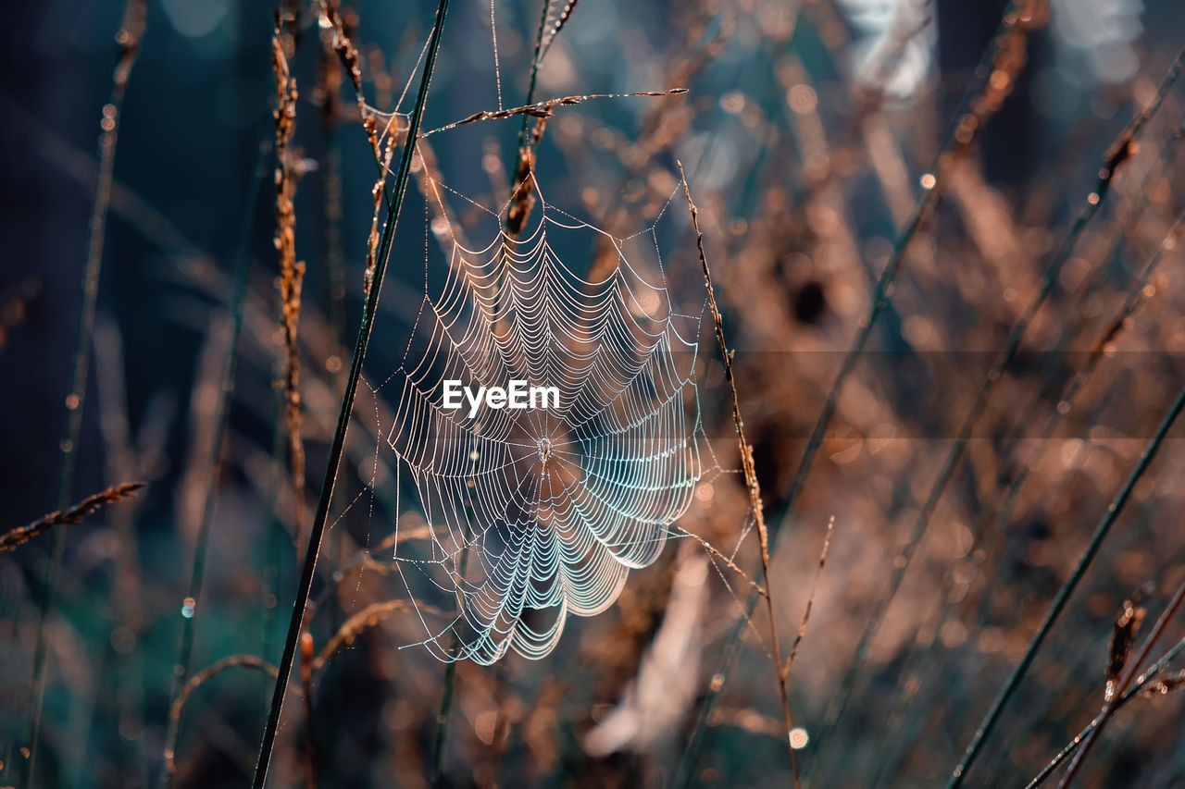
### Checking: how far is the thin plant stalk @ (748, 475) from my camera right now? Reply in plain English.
It's roughly 0.476 m from the lens.

